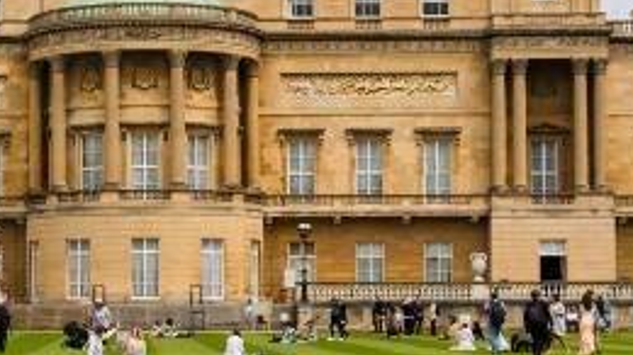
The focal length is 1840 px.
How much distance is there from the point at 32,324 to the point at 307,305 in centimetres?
1151

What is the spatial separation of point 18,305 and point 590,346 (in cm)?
3574

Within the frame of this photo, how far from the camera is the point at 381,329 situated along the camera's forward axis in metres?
69.5

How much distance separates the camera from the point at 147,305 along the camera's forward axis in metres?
78.4

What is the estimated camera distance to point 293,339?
198 feet

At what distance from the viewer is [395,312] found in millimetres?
71267

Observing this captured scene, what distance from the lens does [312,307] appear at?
241ft

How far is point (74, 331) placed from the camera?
52.1 m

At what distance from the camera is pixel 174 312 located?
76.3 metres

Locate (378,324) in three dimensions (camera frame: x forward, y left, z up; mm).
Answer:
(69451, -2312, -5526)

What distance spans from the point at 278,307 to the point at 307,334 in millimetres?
15251

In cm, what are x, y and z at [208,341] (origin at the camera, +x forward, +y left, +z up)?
(6127, 361, -548)

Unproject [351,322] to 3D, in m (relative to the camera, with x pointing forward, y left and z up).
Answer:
(73.64, -1.39, -5.77)

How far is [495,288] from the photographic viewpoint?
76.4m

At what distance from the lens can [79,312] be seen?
75.6 meters
